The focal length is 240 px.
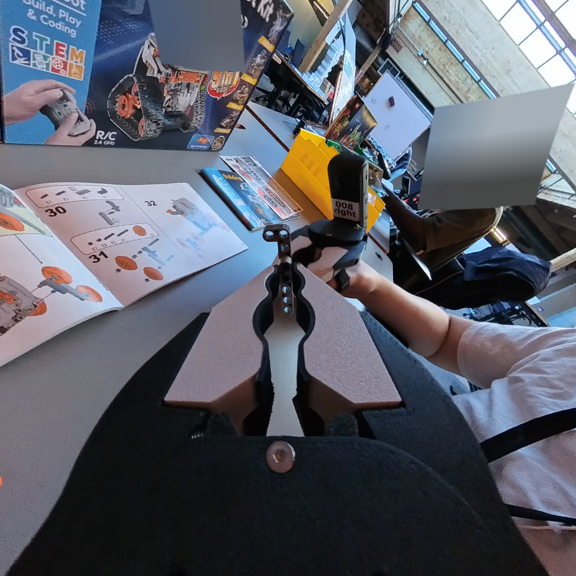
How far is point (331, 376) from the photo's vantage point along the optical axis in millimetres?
71

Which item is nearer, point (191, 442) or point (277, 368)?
point (191, 442)

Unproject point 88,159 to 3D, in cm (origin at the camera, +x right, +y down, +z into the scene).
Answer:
(-20.8, -13.4, 25.2)

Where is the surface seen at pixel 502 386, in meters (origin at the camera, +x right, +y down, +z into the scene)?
(0.287, 0.132, 0.324)

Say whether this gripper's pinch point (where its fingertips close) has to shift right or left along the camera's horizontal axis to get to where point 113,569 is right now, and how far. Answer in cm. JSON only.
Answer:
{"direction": "left", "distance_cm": 2.6}

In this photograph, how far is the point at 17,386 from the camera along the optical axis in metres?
0.132

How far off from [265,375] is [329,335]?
0.026 meters

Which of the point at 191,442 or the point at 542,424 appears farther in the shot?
the point at 542,424

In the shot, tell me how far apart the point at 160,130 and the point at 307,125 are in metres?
1.246

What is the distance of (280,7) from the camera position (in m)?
0.310

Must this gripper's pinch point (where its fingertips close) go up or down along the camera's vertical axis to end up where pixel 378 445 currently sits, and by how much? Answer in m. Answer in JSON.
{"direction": "down", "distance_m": 0.048}

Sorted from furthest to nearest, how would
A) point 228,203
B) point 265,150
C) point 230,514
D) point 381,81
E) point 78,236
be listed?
point 381,81 > point 265,150 > point 228,203 > point 78,236 > point 230,514

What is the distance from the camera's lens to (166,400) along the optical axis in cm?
6.5

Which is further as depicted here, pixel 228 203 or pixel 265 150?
pixel 265 150

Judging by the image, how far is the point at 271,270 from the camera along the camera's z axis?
12.3cm

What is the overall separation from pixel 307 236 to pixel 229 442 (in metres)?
0.280

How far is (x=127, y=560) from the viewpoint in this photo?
0.125 feet

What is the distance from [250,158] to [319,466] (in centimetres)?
59.3

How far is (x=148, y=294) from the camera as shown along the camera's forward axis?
20.6cm

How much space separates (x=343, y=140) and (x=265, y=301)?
135.1 centimetres

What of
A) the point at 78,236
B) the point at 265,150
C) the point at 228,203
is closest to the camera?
the point at 78,236

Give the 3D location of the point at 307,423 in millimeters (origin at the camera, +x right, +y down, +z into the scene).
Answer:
(19, 130, 231)

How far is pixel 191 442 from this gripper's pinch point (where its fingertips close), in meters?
0.113

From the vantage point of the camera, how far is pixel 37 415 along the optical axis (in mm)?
131

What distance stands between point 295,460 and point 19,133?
1.070 ft

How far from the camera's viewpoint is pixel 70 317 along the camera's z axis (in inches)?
6.02

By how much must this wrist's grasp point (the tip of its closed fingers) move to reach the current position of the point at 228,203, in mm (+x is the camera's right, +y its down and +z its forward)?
(-91, -117, 221)
